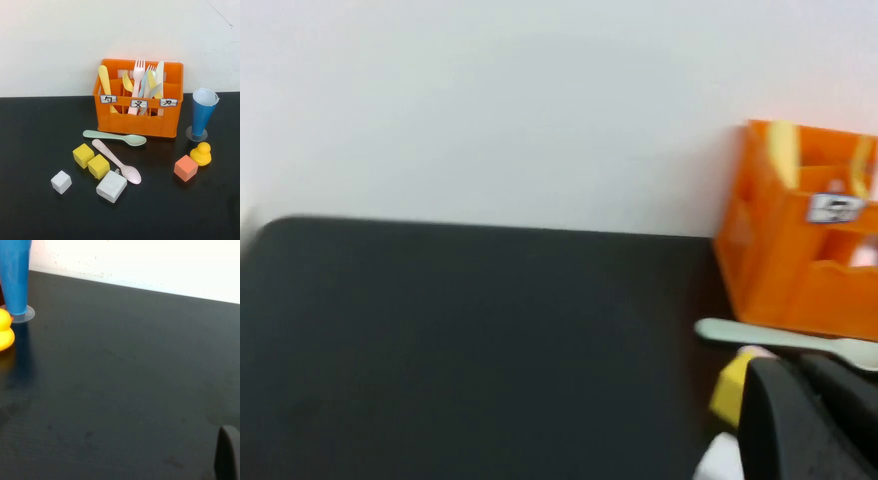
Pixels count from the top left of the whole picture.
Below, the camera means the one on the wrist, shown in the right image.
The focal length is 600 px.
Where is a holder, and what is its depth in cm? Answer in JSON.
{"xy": [778, 259], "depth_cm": 45.3}
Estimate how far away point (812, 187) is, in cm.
51.6
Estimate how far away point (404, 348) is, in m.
0.431
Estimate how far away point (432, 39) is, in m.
0.485
